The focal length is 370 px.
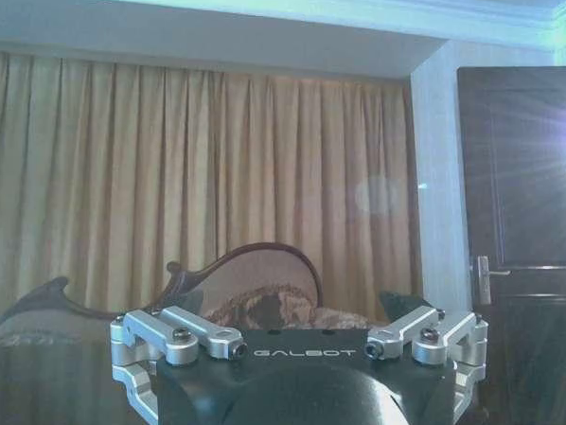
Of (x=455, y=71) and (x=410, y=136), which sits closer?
(x=455, y=71)

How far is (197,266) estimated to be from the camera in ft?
7.95

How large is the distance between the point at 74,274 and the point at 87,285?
0.10 metres

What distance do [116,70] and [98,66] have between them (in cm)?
12.0

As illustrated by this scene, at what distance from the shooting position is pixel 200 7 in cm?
186.2

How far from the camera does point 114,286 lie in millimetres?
2355

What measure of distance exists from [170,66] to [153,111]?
0.34m

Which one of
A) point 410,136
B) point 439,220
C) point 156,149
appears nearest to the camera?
point 439,220

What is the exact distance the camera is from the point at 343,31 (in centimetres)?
206.9

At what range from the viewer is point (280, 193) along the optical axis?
8.794ft

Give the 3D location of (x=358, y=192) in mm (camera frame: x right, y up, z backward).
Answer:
(562, 149, -2789)

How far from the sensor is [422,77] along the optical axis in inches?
94.73

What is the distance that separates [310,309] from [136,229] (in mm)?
1328

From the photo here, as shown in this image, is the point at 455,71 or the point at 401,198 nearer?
the point at 455,71

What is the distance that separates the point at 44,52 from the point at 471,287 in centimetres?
293.7

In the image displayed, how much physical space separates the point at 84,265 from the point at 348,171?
1.94m

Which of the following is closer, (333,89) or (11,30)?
(11,30)

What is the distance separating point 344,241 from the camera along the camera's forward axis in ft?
8.93

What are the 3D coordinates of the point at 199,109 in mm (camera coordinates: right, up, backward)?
(-591, 729, -2597)

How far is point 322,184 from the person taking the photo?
8.996 feet

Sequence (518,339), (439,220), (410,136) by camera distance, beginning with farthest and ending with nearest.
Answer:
(410,136)
(439,220)
(518,339)

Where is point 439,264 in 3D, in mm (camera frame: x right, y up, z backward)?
(913, -304, -2176)

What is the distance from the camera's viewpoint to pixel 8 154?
2.33m
